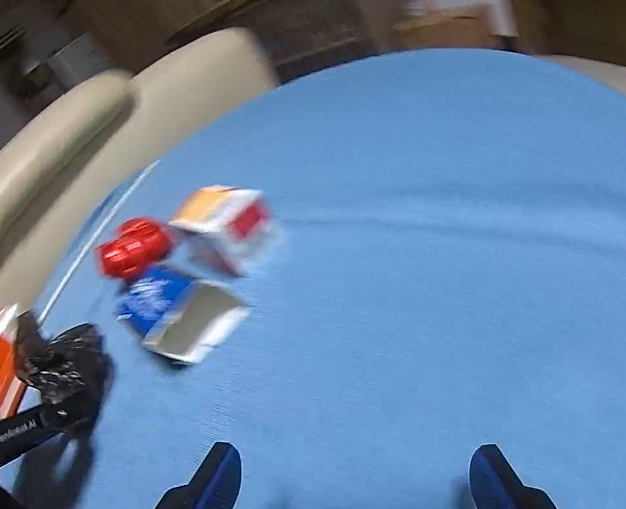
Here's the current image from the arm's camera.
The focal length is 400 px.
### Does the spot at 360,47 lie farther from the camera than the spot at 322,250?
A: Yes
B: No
A

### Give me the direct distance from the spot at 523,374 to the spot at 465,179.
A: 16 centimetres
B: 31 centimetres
A

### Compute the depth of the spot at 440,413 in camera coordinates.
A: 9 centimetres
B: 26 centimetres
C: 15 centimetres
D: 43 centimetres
C

